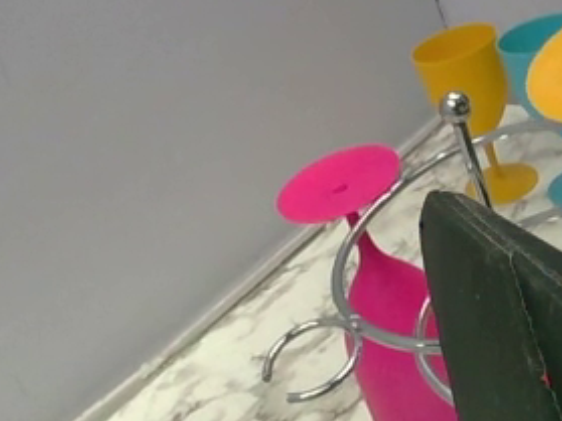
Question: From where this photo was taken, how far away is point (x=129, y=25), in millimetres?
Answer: 750 millimetres

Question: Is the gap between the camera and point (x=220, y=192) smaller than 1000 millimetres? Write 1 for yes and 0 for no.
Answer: 1

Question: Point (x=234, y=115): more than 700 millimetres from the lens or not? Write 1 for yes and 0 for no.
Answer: 1

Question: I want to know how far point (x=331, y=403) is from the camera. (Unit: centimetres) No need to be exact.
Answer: 67 centimetres

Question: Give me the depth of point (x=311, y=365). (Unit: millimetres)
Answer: 715 millimetres

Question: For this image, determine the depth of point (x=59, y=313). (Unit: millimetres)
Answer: 756 millimetres

